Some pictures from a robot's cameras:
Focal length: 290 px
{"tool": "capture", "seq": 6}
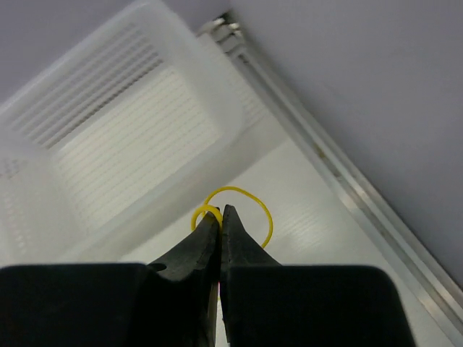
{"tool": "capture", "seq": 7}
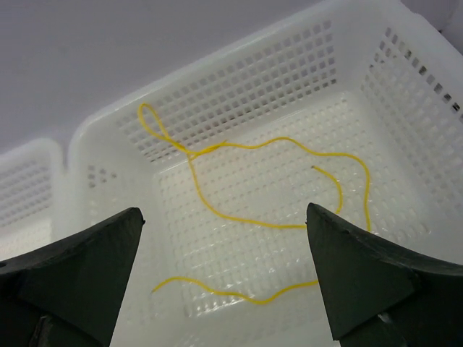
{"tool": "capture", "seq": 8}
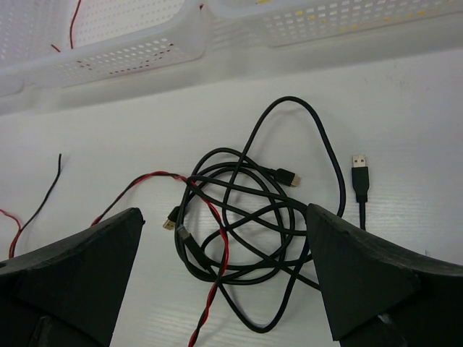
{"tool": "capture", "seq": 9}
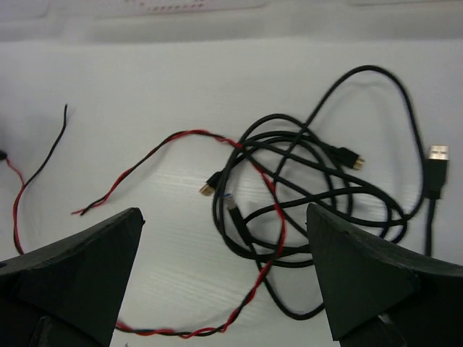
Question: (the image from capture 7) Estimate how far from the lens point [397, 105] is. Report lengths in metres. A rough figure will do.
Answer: 0.27 m.

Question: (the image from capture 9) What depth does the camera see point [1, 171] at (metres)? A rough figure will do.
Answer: 0.43 m.

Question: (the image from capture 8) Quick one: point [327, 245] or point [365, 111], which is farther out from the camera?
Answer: Point [365, 111].

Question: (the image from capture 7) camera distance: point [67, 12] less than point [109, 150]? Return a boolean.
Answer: True

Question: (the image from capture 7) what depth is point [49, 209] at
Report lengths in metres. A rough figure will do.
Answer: 0.40 m.

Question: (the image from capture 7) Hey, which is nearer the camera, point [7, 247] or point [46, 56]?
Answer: Point [46, 56].

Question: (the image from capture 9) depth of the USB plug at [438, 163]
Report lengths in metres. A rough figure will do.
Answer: 0.25 m.

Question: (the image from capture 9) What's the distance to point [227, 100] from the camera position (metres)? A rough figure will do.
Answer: 0.33 m.

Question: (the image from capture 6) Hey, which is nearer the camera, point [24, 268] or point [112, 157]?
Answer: Point [24, 268].

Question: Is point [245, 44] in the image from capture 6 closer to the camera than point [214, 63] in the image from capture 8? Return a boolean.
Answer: False

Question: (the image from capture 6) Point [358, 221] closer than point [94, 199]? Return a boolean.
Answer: True

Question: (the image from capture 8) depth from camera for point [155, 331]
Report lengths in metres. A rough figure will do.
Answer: 0.33 m.

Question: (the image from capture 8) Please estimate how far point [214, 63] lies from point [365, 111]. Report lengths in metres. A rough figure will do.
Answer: 0.20 m.

